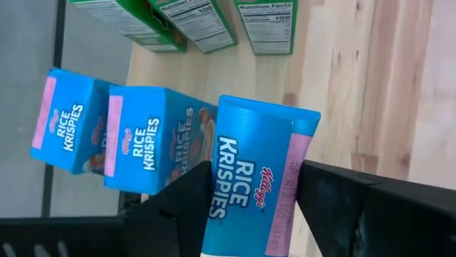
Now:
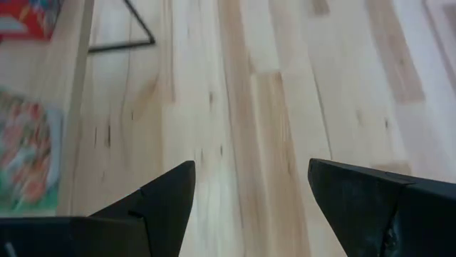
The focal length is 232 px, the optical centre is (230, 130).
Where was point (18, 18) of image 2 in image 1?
out of view
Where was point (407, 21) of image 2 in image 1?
out of view
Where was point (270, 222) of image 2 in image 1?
[389, 116]
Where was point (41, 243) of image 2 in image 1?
on the gripper
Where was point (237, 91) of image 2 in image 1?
[389, 0]
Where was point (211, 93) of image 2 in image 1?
out of view
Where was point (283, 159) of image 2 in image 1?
[416, 69]
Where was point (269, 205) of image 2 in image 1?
[392, 103]
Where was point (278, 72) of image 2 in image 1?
out of view
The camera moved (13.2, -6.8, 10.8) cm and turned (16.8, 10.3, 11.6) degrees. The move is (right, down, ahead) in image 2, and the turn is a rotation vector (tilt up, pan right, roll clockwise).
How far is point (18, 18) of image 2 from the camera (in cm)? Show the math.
In image 1: out of view, so can't triangulate
Estimated depth: about 17.6 cm
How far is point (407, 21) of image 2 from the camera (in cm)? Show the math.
In image 1: out of view, so can't triangulate
Estimated depth: about 33.0 cm
